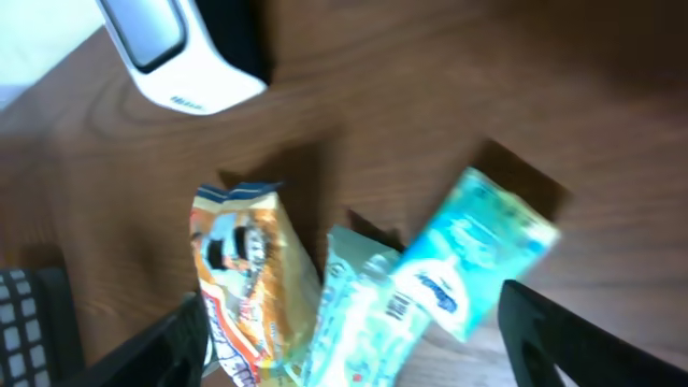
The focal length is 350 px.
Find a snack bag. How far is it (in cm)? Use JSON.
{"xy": [254, 267], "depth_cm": 20.8}
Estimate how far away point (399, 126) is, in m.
0.22
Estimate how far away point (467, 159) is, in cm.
20.1
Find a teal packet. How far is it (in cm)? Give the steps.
Location: (486, 238)
Endpoints: (425, 309), (517, 198)
Apparent span = √((517 − 425)² + (309 − 198)²) = 144 px
Actual span ≈ 7.3 cm
Distance = focal length × actual span / apparent span = 350 × 7.3 / 144 = 17.7 cm
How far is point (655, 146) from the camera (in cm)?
15.7
